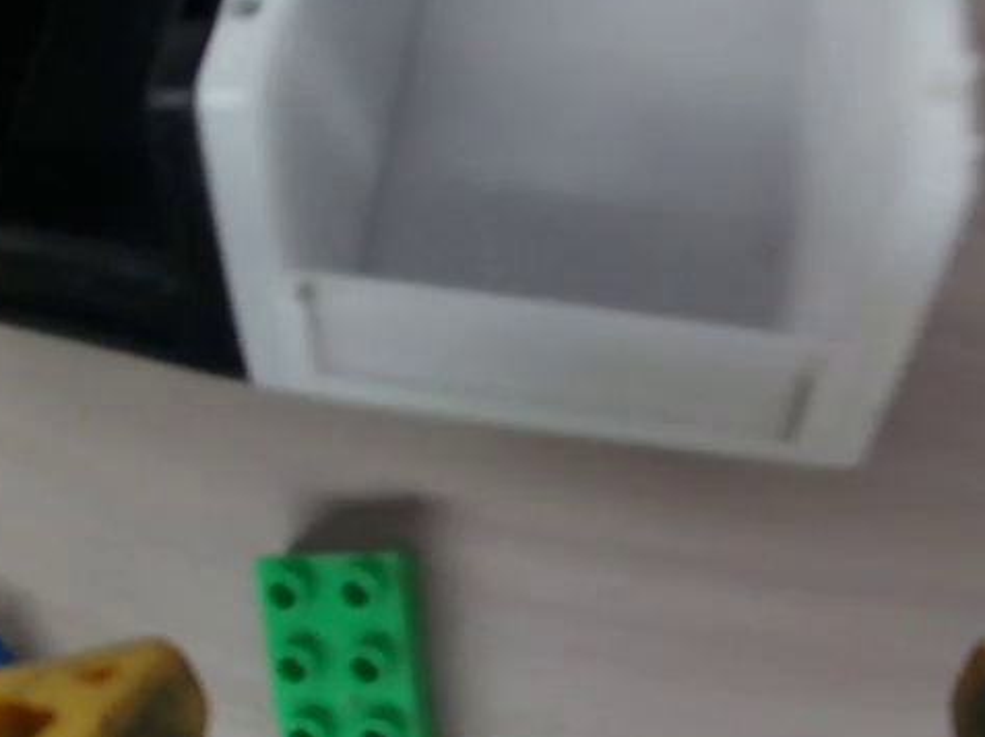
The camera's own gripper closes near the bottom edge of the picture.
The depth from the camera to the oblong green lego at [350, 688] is one hundred fifty-nine millimetres.
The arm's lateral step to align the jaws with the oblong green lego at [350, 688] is fifty-two millimetres left.
